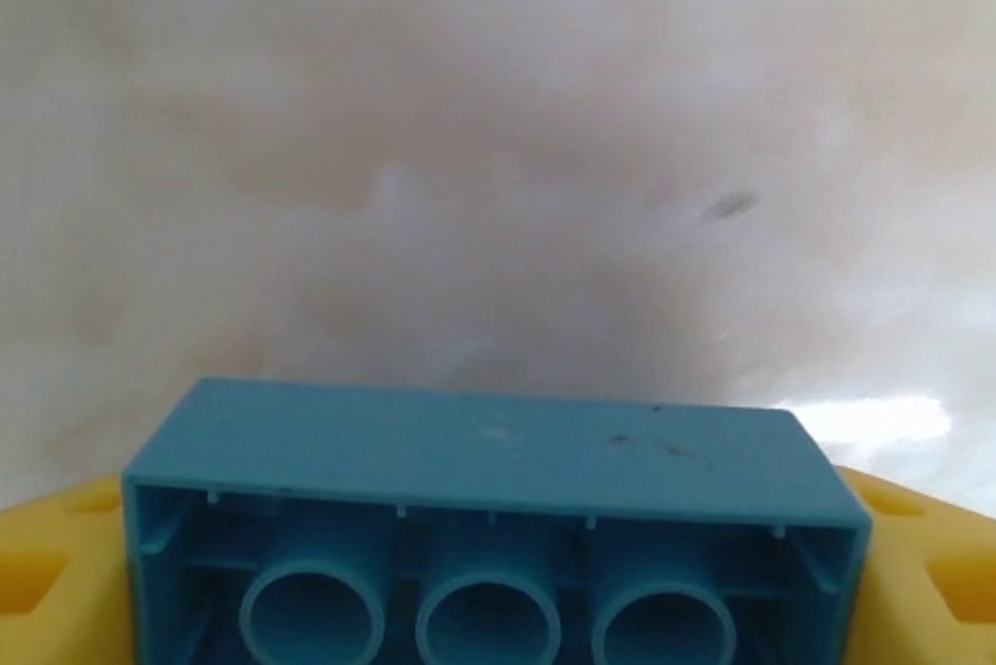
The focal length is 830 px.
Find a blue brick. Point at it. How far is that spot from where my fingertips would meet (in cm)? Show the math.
Where the fingertips would meet: at (488, 513), depth: about 9.4 cm
Blue brick: at (342, 546), depth: about 7.2 cm
Ahead = object depth - fingertip depth = 7.2 - 9.4 = -2.2 cm
Right of the fingertips: about -1.3 cm
Down from the fingertips: about -0.5 cm
Total distance = sqrt(ahead^2 + right^2 + down^2) = sqrt((-2.2)^2 + (-1.3)^2 + (-0.5)^2) = 2.6 cm
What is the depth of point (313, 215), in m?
0.106
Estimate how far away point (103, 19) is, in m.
0.100
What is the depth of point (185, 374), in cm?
10.9
